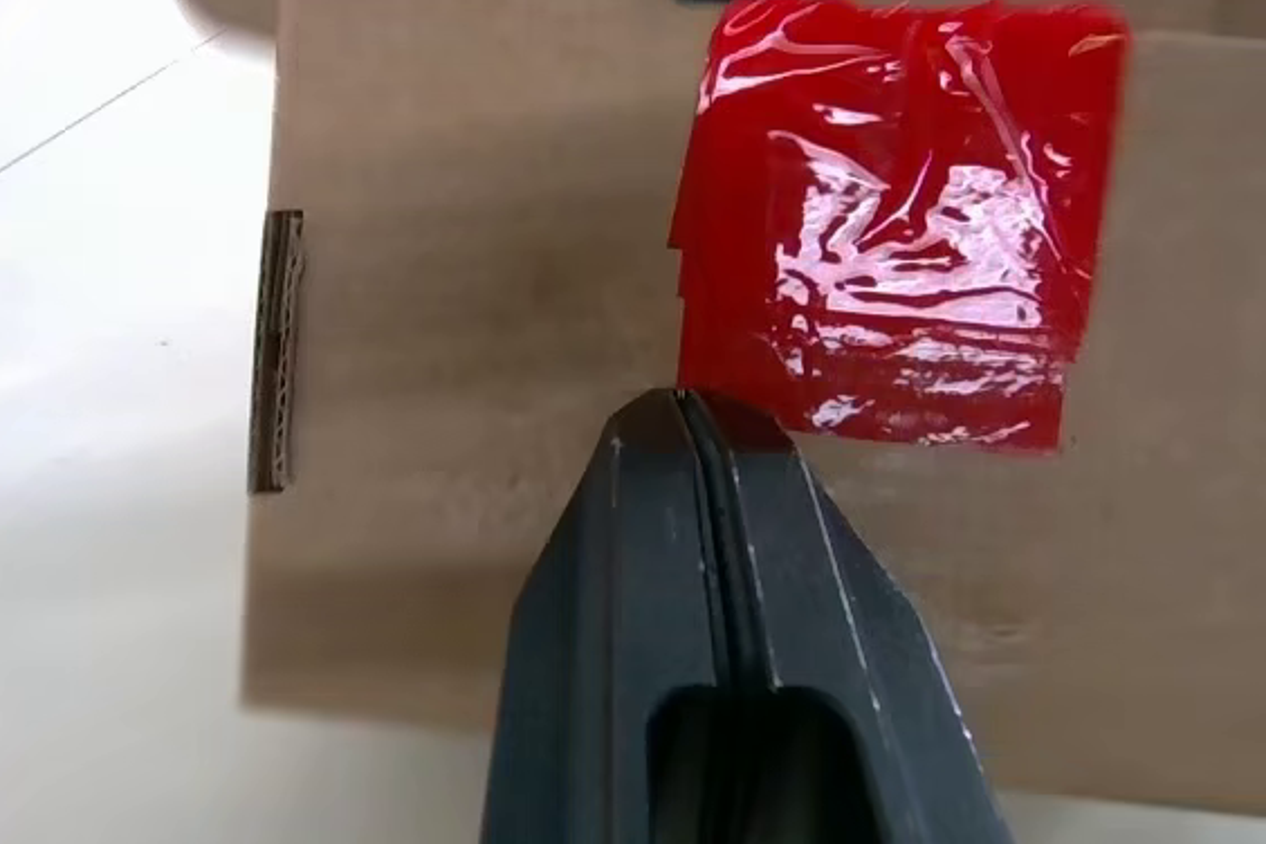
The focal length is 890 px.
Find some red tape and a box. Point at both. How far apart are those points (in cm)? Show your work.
Red tape: at (894, 194), depth ~ 9.9 cm
Box: at (1123, 593), depth ~ 9.8 cm
Difference in the image plane ~ 5.2 cm
Depth difference = 9.9 - 9.8 = 0.1 cm
Total distance = sqrt(difference in the image plane**2 + depth difference**2) = sqrt(5.2**2 + 0.1**2) = 5.2 cm
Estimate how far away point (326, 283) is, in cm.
10.5
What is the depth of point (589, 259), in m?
0.103
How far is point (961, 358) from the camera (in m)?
0.100
